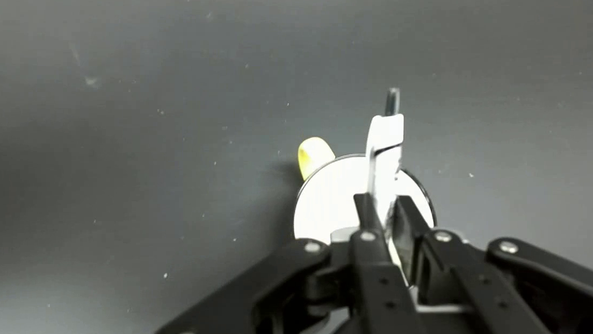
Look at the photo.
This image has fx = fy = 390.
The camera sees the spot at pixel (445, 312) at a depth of 9.3 cm.
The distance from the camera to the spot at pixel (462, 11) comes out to 42.0 cm.
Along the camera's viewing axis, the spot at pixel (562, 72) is 39.7 cm out.
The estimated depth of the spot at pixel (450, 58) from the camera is 39.7 cm.
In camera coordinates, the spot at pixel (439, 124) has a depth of 37.0 cm.
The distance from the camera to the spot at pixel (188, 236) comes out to 32.5 cm.
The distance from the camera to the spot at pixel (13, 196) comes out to 33.1 cm.
